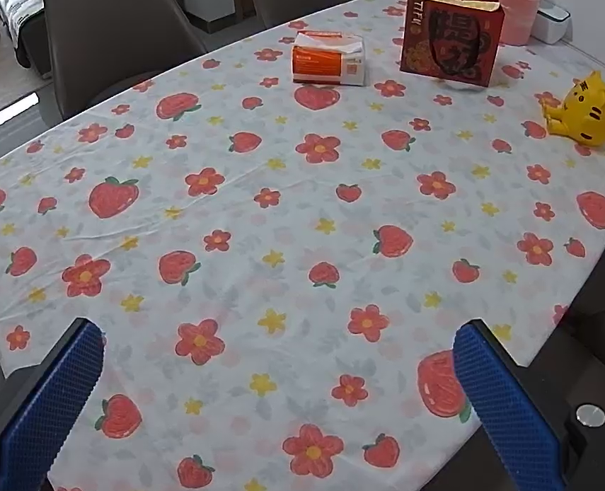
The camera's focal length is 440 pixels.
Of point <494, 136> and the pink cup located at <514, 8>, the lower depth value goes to point <494, 136>.
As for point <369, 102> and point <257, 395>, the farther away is point <369, 102>.
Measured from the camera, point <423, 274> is 0.503 metres away.
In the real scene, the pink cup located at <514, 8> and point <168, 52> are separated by 1.024 metres, point to point.
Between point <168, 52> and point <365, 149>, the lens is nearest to point <365, 149>.
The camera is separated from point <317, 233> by 0.543 metres.
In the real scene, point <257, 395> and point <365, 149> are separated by 0.387 metres, point to point.
